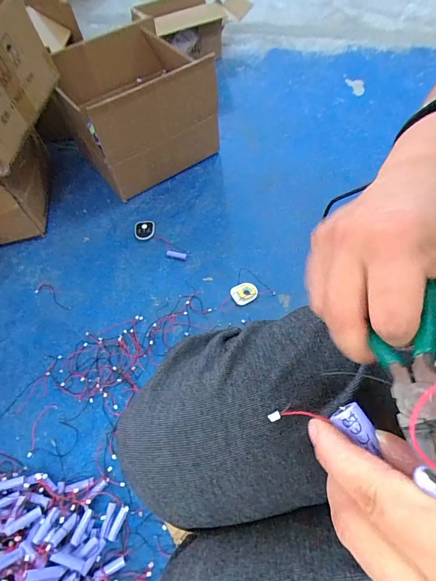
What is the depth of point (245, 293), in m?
0.789
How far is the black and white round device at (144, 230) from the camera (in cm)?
90.4
